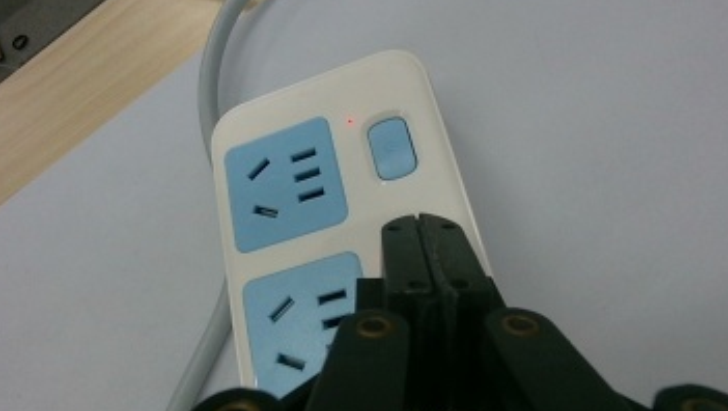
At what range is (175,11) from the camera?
246 mm

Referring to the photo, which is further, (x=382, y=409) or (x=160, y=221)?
(x=160, y=221)

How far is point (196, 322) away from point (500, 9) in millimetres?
158

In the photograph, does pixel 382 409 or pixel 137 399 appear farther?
pixel 137 399

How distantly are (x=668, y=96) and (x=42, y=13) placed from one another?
5.554ft

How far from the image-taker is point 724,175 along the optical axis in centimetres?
12.7

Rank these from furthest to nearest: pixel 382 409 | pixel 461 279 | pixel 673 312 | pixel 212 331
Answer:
pixel 212 331
pixel 673 312
pixel 461 279
pixel 382 409

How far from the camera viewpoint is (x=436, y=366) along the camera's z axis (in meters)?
0.08

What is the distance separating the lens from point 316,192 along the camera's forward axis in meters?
0.13

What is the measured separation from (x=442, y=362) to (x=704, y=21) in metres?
0.15

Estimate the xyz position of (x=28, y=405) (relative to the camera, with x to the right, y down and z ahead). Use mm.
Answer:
(-125, 75, 169)

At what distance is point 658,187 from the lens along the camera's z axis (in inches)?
5.17

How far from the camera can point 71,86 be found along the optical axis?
0.821ft

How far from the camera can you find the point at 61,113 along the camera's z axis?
24.5cm

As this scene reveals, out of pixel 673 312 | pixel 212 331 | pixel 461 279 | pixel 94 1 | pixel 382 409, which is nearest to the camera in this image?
pixel 382 409

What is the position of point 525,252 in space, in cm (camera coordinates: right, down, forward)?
(5.0, 1.4, 13.6)

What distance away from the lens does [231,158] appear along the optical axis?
14.1 cm

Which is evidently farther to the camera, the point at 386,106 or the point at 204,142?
the point at 204,142

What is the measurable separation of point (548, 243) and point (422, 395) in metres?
0.08

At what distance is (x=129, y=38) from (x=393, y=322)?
0.811 ft

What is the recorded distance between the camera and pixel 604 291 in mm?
127

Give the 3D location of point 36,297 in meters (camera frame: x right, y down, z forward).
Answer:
(-0.131, 0.037, 0.183)
